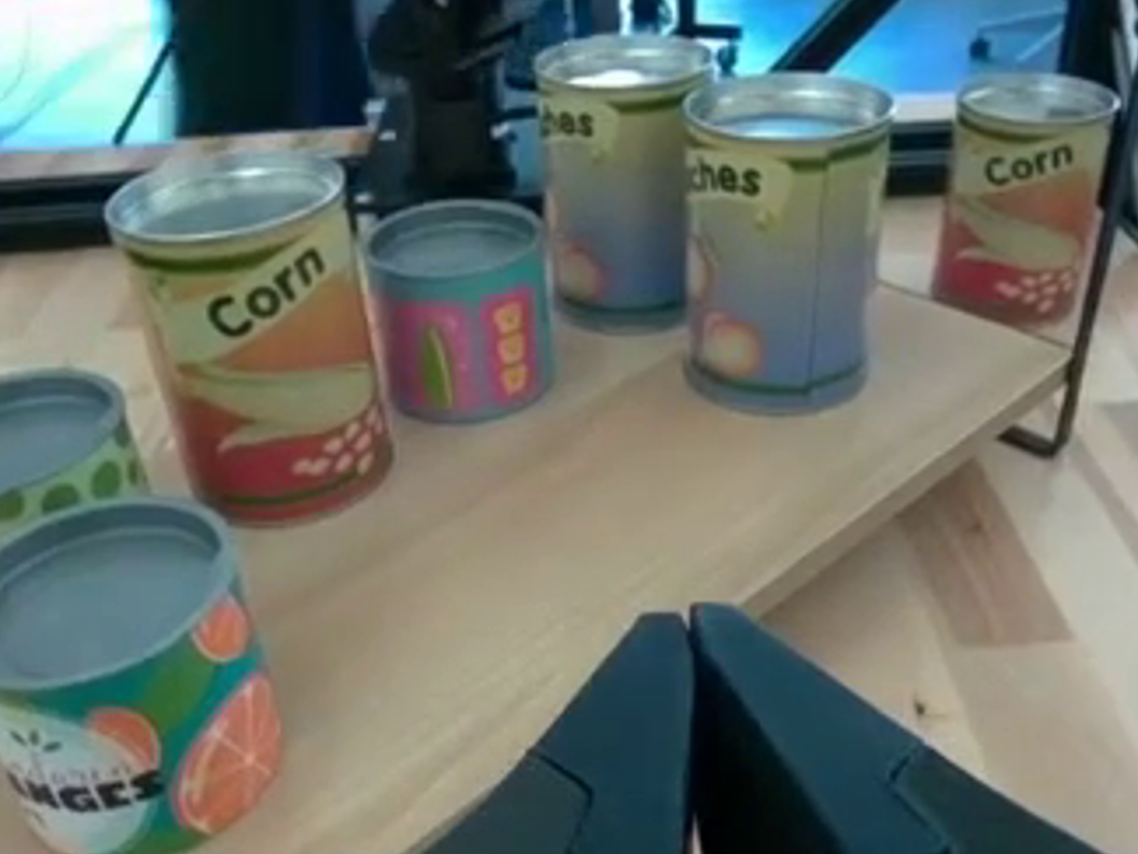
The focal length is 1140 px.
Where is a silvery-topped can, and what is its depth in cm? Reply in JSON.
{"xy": [614, 78], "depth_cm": 39.8}
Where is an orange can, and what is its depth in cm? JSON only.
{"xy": [232, 232], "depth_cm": 30.1}
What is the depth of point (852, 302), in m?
0.38
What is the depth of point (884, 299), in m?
0.46
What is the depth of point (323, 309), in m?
0.33
